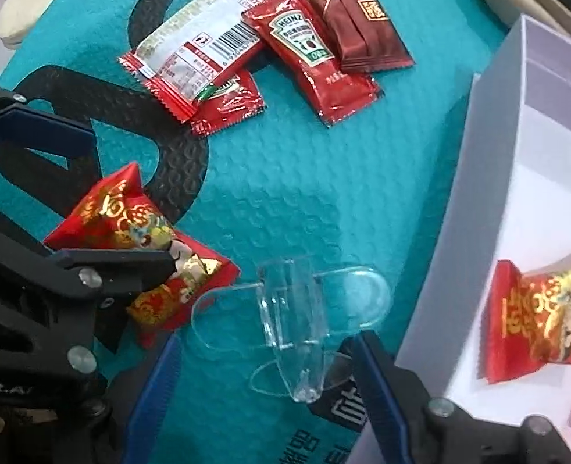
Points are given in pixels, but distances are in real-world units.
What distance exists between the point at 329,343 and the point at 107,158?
0.150 m

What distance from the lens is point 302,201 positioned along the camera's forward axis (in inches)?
6.29

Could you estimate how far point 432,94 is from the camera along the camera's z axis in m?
0.160

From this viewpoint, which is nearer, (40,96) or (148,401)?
(148,401)

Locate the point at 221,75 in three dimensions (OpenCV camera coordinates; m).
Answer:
(-0.032, -0.080, 0.167)

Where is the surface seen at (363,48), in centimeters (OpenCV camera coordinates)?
(4.0, -9.2, 15.9)

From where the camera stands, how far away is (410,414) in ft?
0.246

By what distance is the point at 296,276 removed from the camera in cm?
15.0

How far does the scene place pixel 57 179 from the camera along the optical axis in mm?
181

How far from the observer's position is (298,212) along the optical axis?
0.159 meters

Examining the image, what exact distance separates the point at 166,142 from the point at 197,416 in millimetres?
139

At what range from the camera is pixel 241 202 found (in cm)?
16.4

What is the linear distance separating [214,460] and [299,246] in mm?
115

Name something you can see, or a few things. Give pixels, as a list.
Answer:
- clear plastic clip (298, 322)
- white box (460, 246)

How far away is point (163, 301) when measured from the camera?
0.146 meters

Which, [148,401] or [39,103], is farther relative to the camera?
[39,103]

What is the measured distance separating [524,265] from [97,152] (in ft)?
0.762

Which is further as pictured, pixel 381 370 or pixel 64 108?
pixel 64 108
